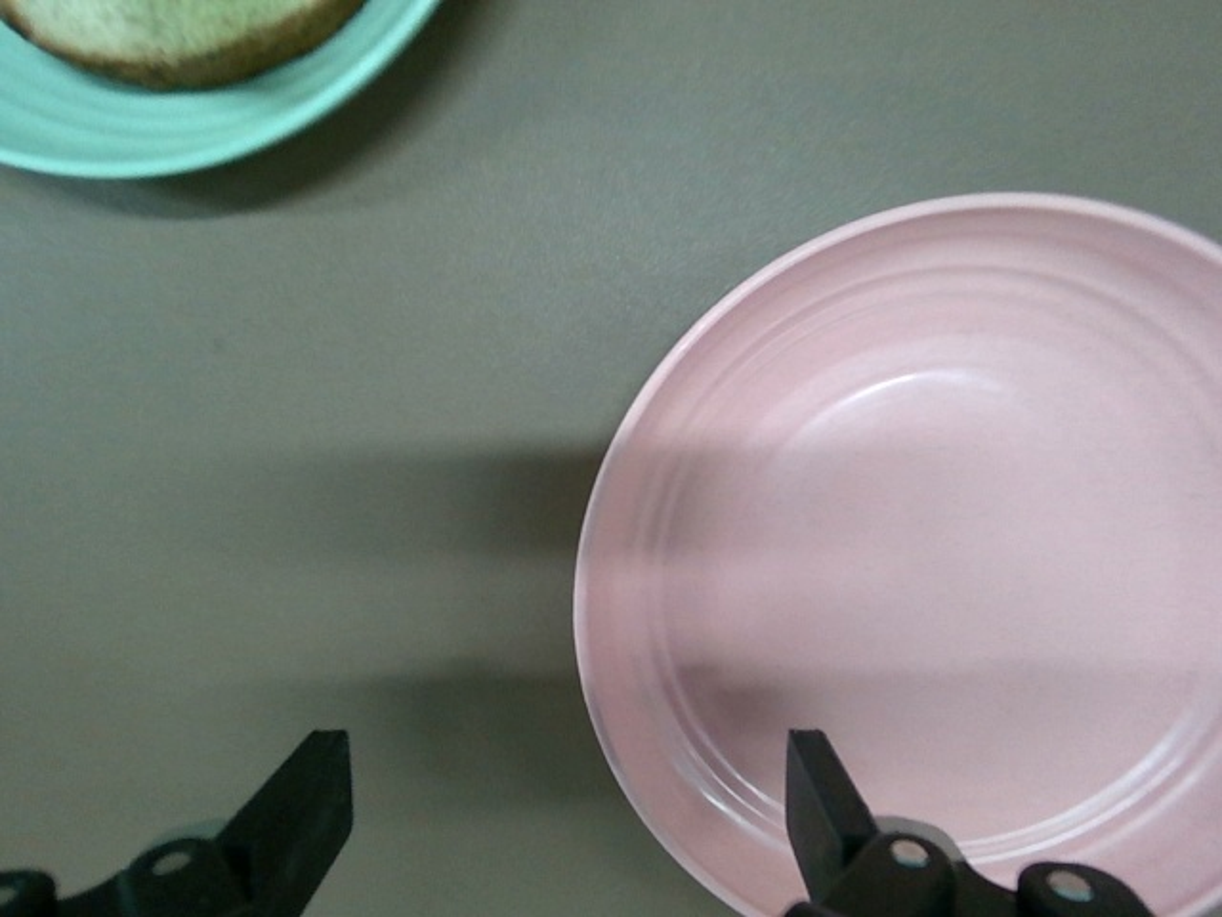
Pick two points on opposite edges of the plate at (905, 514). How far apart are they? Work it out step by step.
Actual size ≈ 16.2 cm
Edge pixels: (898, 211), (898, 814)
Size in pixels = 814 - 211 = 603 px
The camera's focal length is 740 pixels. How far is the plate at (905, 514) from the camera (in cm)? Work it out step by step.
Depth = focal length * actual size / size in pixels = 740 * 16.2 / 603 = 19.9 cm
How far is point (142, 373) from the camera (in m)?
0.204
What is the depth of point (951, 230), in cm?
17.4
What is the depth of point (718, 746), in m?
0.207
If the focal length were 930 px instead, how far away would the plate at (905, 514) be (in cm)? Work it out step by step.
Depth = focal length * actual size / size in pixels = 930 * 16.2 / 603 = 25.0 cm
